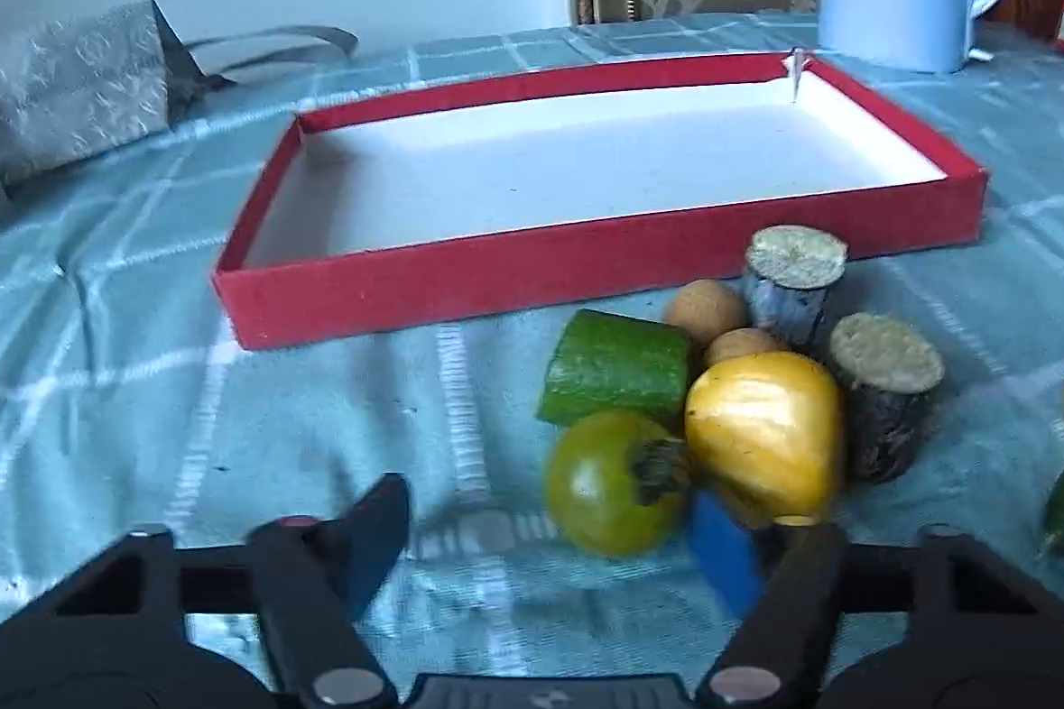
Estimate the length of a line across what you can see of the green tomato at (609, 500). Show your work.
True span ≈ 3.2 cm
Endpoints: (595, 553), (635, 413)
Span in pixels = √((635 − 595)² + (553 − 413)²) = 146 px
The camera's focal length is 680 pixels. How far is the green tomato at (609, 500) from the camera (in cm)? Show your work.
Distance = focal length × true span ÷ span in pixels = 680 × 3.2 ÷ 146 = 14.9 cm
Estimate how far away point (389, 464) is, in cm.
18.5
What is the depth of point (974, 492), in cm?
15.5
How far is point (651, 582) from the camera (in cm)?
14.8
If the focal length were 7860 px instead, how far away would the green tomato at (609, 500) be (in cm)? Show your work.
Distance = focal length × true span ÷ span in pixels = 7860 × 3.2 ÷ 146 = 172.3 cm
